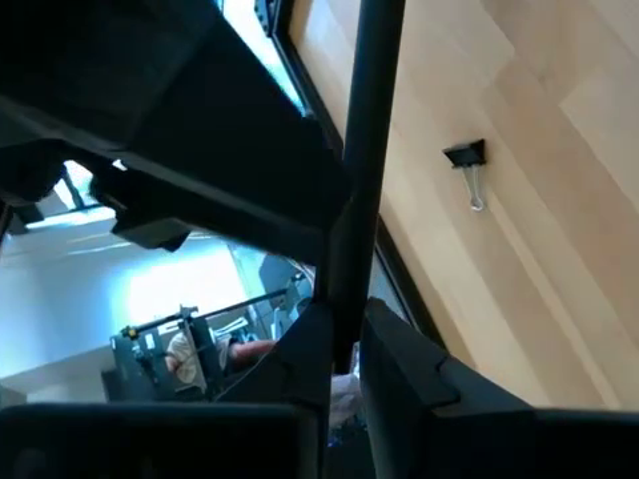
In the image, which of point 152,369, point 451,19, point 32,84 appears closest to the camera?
point 32,84

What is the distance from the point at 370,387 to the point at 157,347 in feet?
10.047

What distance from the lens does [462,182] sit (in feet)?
1.187

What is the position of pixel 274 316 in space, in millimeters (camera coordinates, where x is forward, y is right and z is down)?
(3435, -361, 612)

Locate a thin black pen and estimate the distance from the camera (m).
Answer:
[361, 160], 0.092 m

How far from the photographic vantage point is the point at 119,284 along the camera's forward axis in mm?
4032

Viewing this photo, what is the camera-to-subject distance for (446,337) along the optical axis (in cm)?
43.7

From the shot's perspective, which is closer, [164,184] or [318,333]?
[318,333]

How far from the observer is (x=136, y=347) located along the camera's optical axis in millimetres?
2835

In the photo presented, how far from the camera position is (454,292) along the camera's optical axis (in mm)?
407

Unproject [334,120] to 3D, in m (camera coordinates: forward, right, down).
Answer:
(0.534, 0.018, -0.147)

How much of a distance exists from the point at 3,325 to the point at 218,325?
197.9cm

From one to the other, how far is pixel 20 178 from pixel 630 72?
0.278m

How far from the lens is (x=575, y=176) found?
0.270 meters

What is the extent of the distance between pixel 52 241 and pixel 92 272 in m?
0.531

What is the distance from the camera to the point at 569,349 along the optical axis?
0.304m

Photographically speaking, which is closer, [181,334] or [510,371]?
[510,371]

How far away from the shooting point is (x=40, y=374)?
3.549m
